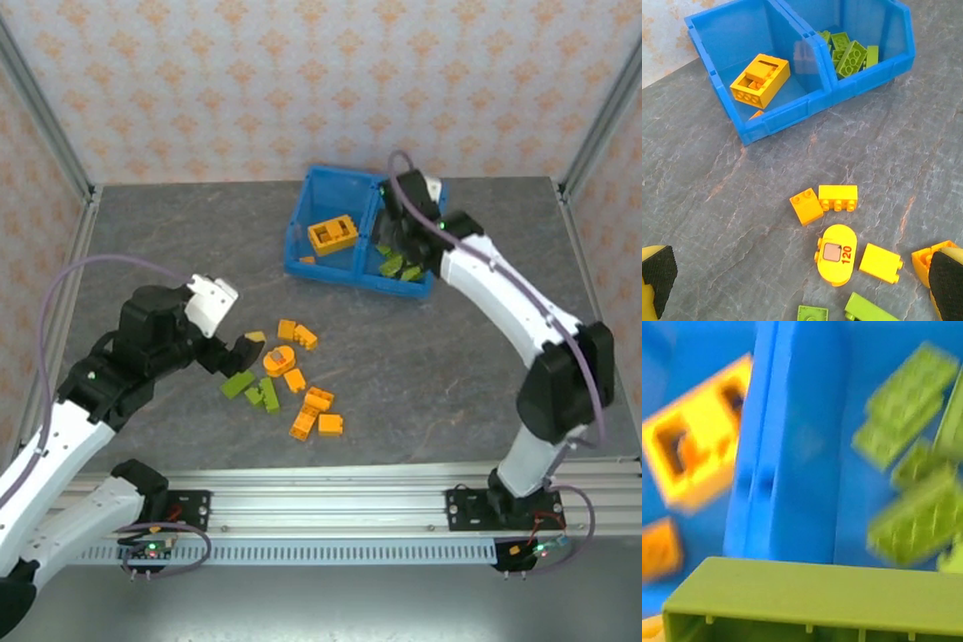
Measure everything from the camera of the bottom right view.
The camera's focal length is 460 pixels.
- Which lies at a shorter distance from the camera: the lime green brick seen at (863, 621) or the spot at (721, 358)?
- the lime green brick seen at (863, 621)
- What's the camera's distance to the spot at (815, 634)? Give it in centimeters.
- about 7.9 centimeters
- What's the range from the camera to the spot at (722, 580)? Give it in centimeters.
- about 8.0 centimeters
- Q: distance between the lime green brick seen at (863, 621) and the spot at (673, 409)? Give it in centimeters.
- about 29.3 centimeters
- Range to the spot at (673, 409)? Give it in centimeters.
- about 33.5 centimeters
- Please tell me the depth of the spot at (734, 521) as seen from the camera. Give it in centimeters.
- about 21.7 centimeters
